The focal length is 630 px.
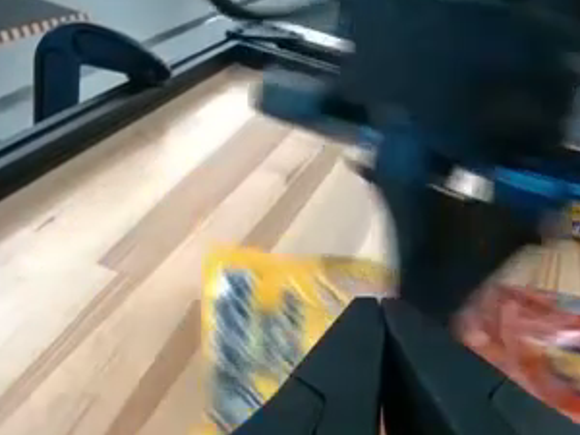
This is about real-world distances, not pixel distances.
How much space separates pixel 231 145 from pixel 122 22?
10.706 feet

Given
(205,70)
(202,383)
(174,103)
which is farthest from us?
(205,70)

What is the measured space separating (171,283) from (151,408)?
7.9 centimetres

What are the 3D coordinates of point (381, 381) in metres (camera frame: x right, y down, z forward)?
(0.011, 0.020, 0.077)

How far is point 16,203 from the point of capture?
0.347 metres

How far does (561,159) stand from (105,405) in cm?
18.7

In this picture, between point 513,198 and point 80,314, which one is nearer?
point 513,198

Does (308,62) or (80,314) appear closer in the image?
(80,314)

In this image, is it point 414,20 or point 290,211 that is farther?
point 290,211

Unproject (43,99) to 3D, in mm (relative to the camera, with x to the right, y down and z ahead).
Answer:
(-185, -89, 484)

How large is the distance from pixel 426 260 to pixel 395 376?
13.7 cm

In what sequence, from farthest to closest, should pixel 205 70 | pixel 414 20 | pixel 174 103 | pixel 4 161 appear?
pixel 205 70, pixel 174 103, pixel 4 161, pixel 414 20

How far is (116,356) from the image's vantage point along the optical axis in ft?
0.875

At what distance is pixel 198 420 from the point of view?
24.5 centimetres

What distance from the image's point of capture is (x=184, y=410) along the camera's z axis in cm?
24.8

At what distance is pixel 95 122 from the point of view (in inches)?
16.41

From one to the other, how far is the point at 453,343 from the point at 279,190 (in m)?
0.331

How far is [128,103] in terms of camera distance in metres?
0.449

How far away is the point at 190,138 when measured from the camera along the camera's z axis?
0.454 meters

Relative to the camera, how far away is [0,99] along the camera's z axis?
242.7 centimetres

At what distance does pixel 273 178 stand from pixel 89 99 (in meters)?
0.137

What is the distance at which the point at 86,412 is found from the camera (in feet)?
0.785

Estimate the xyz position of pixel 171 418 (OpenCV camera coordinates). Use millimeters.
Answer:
(-45, 77, 244)
